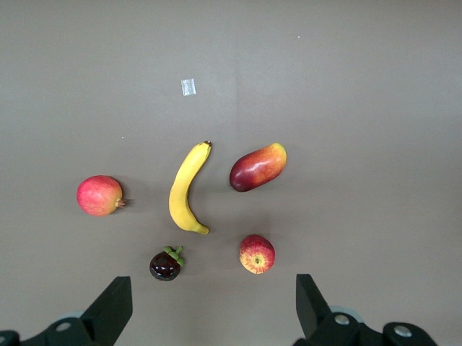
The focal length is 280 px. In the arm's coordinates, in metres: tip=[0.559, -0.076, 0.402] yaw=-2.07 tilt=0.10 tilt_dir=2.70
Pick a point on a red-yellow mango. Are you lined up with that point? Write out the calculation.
Red-yellow mango: at (258, 166)
Spot straight below the gripper: (226, 169)
Gap right in the image ≈ 0.059 m
Gap up in the image ≈ 0.015 m
Image right, in the arm's axes = (cos(yaw), sin(yaw)) = (cos(-2.07), sin(-2.07)) = (-0.479, -0.878)
Image up, in the arm's axes = (-sin(yaw), cos(yaw)) = (0.878, -0.479)
Move = gap right · image right + gap up · image up = 0.059 · (-0.479, -0.878) + 0.015 · (0.878, -0.479) = (-0.015, -0.059) m
Goal = tip + move = (0.559, -0.076) + (-0.015, -0.059) = (0.544, -0.135) m
Length of the move = √((-0.015)² + (-0.059)²) = 0.061 m
Lined up (within 0.02 m)? 0.061 ≥ 0.02, so no
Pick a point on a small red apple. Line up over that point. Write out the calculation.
Small red apple: at (257, 253)
Spot straight below the gripper: (226, 169)
Gap right in the image ≈ 0.056 m
Gap up in the image ≈ -0.153 m
Image right, in the arm's axes = (cos(yaw), sin(yaw)) = (cos(-2.07), sin(-2.07)) = (-0.479, -0.878)
Image up, in the arm's axes = (-sin(yaw), cos(yaw)) = (0.878, -0.479)
Move = gap right · image right + gap up · image up = 0.056 · (-0.479, -0.878) + (-0.153) · (0.878, -0.479) = (-0.161, 0.024) m
Goal = tip + move = (0.559, -0.076) + (-0.161, 0.024) = (0.398, -0.052) m
Length of the move = √((-0.161)² + 0.024²) = 0.163 m
Lined up already (within 0.02 m)? 0.163 ≥ 0.02, so no
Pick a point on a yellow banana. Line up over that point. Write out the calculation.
Yellow banana: at (185, 188)
Spot straight below the gripper: (226, 169)
Gap right in the image ≈ -0.081 m
Gap up in the image ≈ -0.031 m
Image right, in the arm's axes = (cos(yaw), sin(yaw)) = (cos(-2.07), sin(-2.07)) = (-0.479, -0.878)
Image up, in the arm's axes = (-sin(yaw), cos(yaw)) = (0.878, -0.479)
Move = gap right · image right + gap up · image up = -0.081 · (-0.479, -0.878) + (-0.031) · (0.878, -0.479) = (0.012, 0.086) m
Goal = tip + move = (0.559, -0.076) + (0.012, 0.086) = (0.571, 0.010) m
Length of the move = √(0.012² + 0.086²) = 0.087 m
Lined up already (within 0.02 m)? 0.087 ≥ 0.02, so no
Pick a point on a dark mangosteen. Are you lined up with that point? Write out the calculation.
Dark mangosteen: at (167, 265)
Spot straight below the gripper: (226, 169)
Gap right in the image ≈ -0.120 m
Gap up in the image ≈ -0.181 m
Image right, in the arm's axes = (cos(yaw), sin(yaw)) = (cos(-2.07), sin(-2.07)) = (-0.479, -0.878)
Image up, in the arm's axes = (-sin(yaw), cos(yaw)) = (0.878, -0.479)
Move = gap right · image right + gap up · image up = -0.120 · (-0.479, -0.878) + (-0.181) · (0.878, -0.479) = (-0.101, 0.192) m
Goal = tip + move = (0.559, -0.076) + (-0.101, 0.192) = (0.458, 0.116) m
Length of the move = √((-0.101)² + 0.192²) = 0.217 m
Lined up (within 0.02 m)? 0.217 ≥ 0.02, so no
